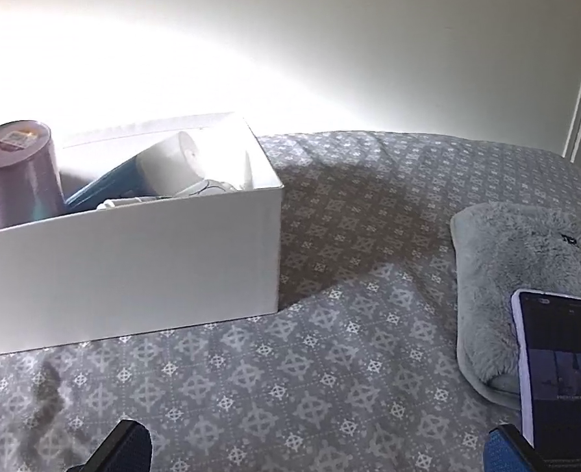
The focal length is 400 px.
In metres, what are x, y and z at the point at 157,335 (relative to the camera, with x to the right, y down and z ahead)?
(-0.107, 0.076, 0.301)

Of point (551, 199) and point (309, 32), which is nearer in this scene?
point (551, 199)

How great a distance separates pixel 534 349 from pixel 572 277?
0.341 feet

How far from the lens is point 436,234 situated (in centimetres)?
43.5

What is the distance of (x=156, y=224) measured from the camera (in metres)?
0.255

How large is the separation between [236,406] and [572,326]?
26.3 cm

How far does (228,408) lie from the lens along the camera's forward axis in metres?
0.245

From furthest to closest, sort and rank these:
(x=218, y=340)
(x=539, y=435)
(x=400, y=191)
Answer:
(x=400, y=191) → (x=218, y=340) → (x=539, y=435)

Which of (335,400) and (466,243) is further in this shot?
(466,243)

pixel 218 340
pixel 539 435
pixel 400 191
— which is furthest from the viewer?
pixel 400 191

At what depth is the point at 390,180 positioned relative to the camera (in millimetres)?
539

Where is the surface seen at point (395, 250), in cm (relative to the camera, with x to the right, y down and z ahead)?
(10.4, 1.3, 39.4)

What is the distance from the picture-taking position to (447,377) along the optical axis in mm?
264

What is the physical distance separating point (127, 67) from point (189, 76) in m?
0.192

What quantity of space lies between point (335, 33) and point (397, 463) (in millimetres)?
1261

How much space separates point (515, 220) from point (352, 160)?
0.927 feet

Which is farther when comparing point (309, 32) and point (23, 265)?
point (309, 32)

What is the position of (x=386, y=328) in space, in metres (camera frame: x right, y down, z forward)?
(0.077, 0.073, 0.308)

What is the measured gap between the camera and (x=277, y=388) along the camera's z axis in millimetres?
259

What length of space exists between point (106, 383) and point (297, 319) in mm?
159

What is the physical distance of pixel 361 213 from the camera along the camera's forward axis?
450 millimetres

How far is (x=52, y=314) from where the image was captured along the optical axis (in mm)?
268

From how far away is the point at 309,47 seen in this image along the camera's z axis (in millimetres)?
1187
